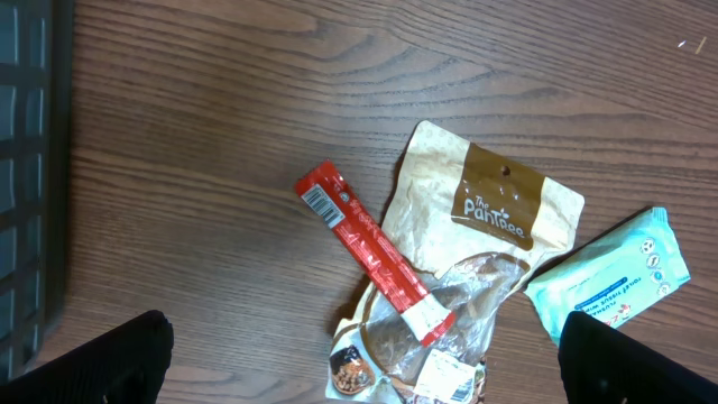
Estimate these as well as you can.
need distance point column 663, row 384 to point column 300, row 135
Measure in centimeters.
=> Approximately 23.3 centimeters.
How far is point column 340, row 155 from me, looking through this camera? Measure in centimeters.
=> The depth is 26.6 centimeters.
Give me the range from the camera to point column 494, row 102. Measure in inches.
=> I'd estimate 10.6 inches.
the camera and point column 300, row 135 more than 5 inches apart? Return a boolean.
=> true
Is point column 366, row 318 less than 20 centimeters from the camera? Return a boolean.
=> false
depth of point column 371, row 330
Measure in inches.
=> Its depth is about 11.1 inches.
